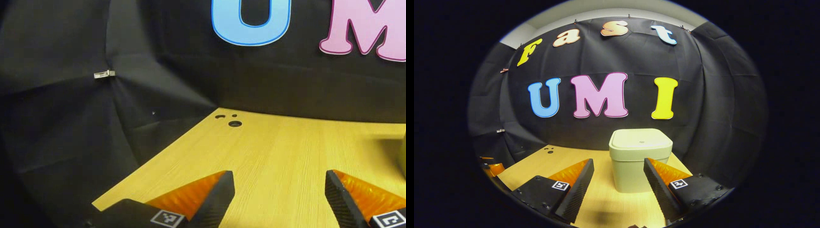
> distance point (139,96) and the wooden desktop near (277,156)
A rough figure will do.
Estimated: 63 centimetres.
> the depth at the wooden desktop near (277,156)? A rough figure will do.
Looks like 55 centimetres.
> What's the depth of point (316,110) in this frame? A rough figure will do.
About 67 centimetres.
> Which is nearer in depth, point (301,187) or point (329,108)?
Point (301,187), it seems.
> Give me the range from the camera to point (139,96). A rough figure will do.
About 85 centimetres.
> In terms of depth, which comes first from the camera: point (230,215) or point (255,70)?
Point (230,215), by the look of it.
